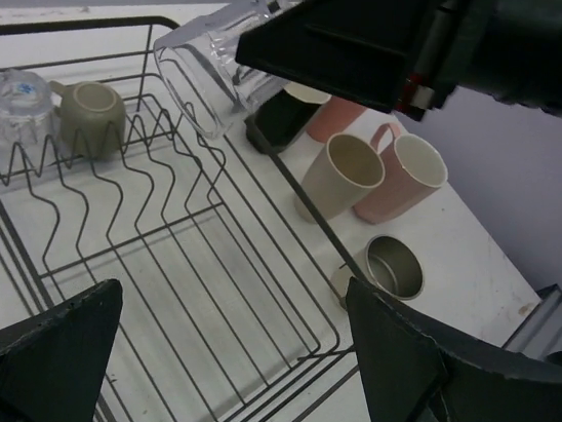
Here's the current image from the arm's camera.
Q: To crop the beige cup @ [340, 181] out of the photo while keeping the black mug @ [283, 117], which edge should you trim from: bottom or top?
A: bottom
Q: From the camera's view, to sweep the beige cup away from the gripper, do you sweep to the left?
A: no
